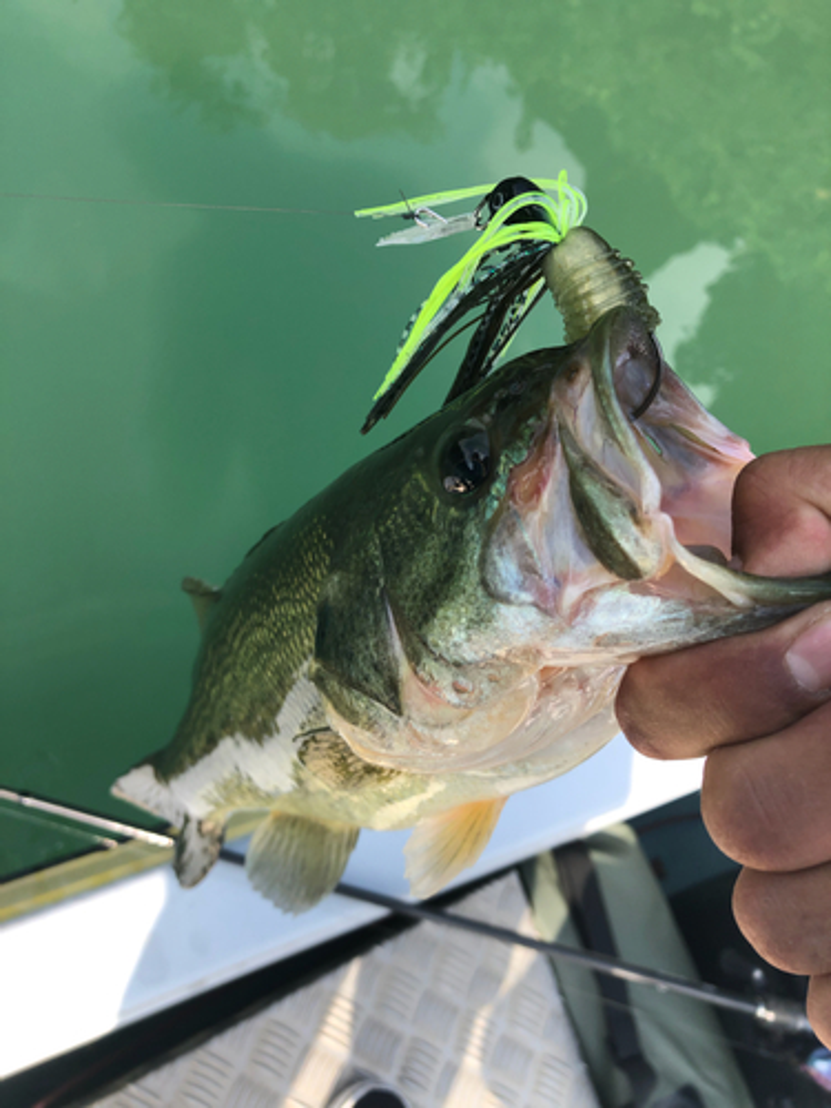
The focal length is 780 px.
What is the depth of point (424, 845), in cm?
19.4
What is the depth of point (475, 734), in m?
0.133
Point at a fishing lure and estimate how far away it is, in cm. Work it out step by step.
Location: (508, 278)
Endpoints: (362, 428), (601, 238)
Span in the image = √((601 − 362)² + (428 − 238)²) = 305 px
True span ≈ 5.2 cm
Distance = focal length × true span ÷ span in the image = 780 × 5.2 ÷ 305 = 13.3 cm
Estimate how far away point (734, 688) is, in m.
0.108
